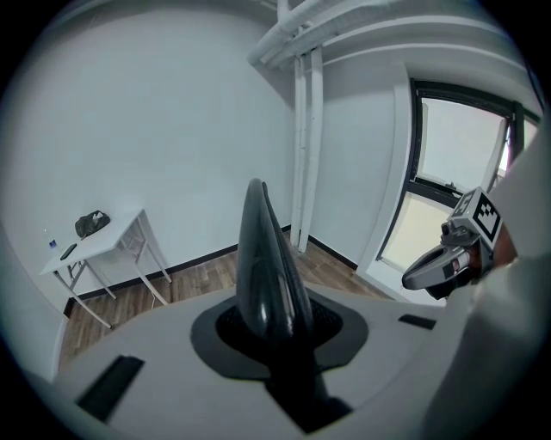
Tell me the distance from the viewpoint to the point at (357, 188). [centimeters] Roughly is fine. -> 98 cm.
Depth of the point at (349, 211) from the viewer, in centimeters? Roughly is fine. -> 110 cm.
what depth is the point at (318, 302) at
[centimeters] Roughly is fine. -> 8 cm.
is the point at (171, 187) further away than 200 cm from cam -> No.
